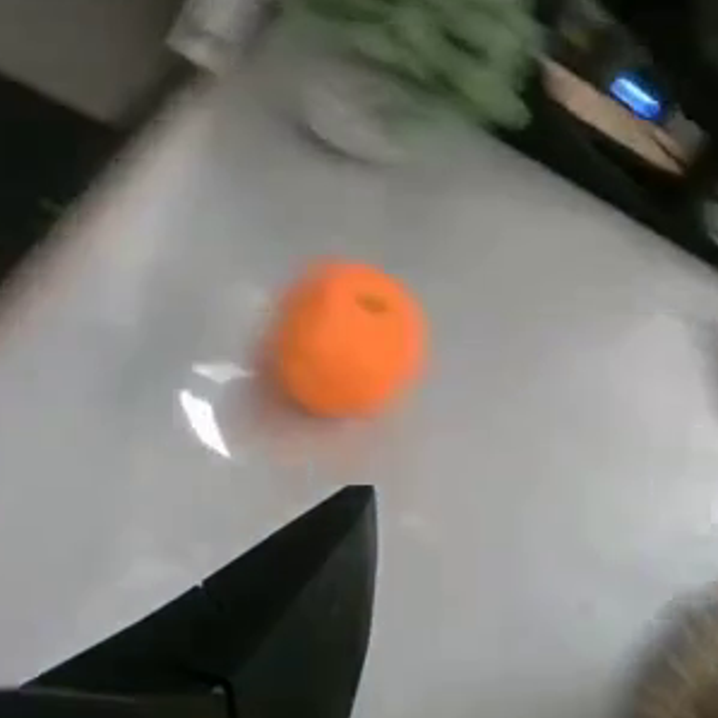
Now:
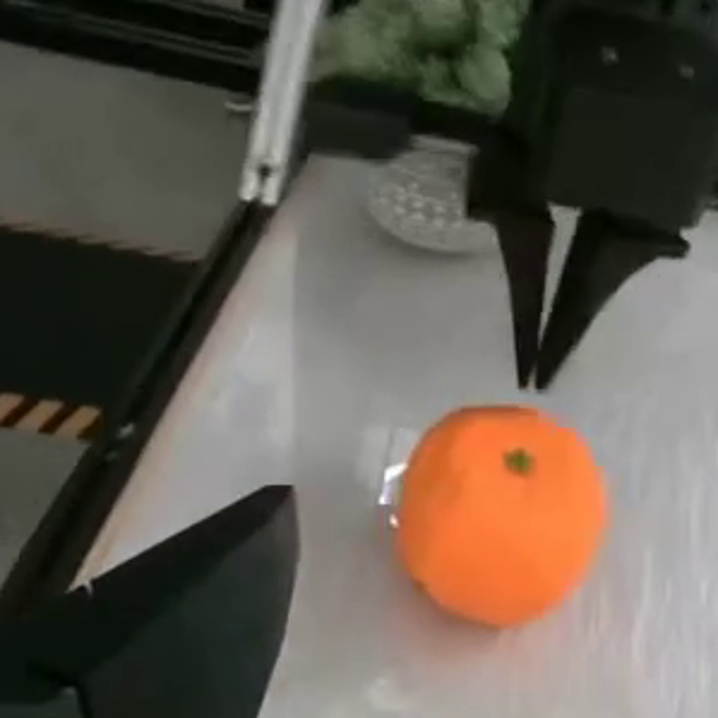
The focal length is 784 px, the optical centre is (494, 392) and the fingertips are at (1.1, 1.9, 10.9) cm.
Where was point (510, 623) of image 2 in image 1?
[337, 416]
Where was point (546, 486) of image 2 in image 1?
[387, 321]
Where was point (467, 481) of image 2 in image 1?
[331, 306]
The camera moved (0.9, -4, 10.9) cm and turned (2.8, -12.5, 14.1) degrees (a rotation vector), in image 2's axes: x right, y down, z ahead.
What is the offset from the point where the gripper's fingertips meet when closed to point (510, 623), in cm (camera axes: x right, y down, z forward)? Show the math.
Match in image 1: (337, 416)
Lens distortion: small
With the camera's turn undone = (337, 416) rotated by (-2.8, 12.5, -14.1) degrees = (523, 470)
Parallax in y = 470 - 623 = -153 px
Pixels from centre = 470 - 392 = 78 px
Depth = (focal length * move down - pixels from centre * move ahead) / parallax = (784 * (-4) - 78 * 10.9) / (-153) = (-3136 - 850.2) / (-153) = -3986.2 / (-153) = 26.1 cm
Right of the camera = (x - centre x) * depth / focal length = (510 - 494) * 26.1 / 784 = 0.5 cm
Down from the camera = (y - centre y) * depth / focal length = (623 - 392) * 26.1 / 784 = 7.7 cm
Offset = (right, down, depth) - fingertips = (0.5, 7.7, 26.1) - (1.1, 1.9, 10.9) = (-0.6, 5.8, 15.2) cm
Between the fingers? no
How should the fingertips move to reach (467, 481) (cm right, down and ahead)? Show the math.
Match in image 1: (331, 306)
Lens distortion: small
With the camera's turn undone = (331, 306) rotated by (-2.8, 12.5, -14.1) degrees = (492, 366)
Parallax in y = 366 - 481 = -115 px
Pixels from centre = 366 - 392 = -26 px
Depth = (focal length * move down - pixels from centre * move ahead) / parallax = (784 * (-4) - (-26) * 10.9) / (-115) = (-3136 - (-283.4)) / (-115) = -2852.6 / (-115) = 24.8 cm
Right of the camera = (x - centre x) * depth / focal length = (467 - 494) * 24.8 / 784 = -0.9 cm
Down from the camera = (y - centre y) * depth / focal length = (481 - 392) * 24.8 / 784 = 2.8 cm
Offset = (right, down, depth) - fingertips = (-0.9, 2.8, 24.8) - (1.1, 1.9, 10.9) = (-2.0, 0.9, 13.9) cm
Between the fingers? no
